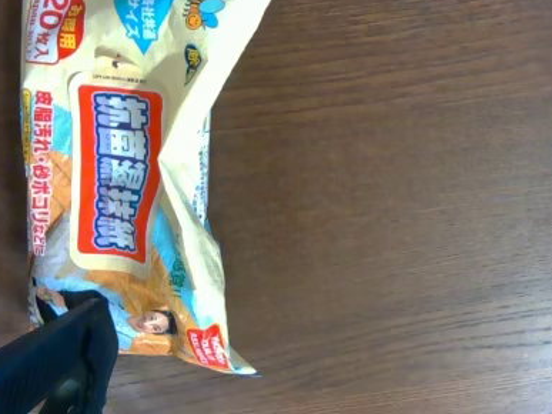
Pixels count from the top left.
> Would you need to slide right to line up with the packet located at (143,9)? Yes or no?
no
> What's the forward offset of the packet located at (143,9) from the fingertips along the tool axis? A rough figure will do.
144 mm.
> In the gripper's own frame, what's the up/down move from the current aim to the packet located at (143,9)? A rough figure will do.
A correction of 41 mm up.
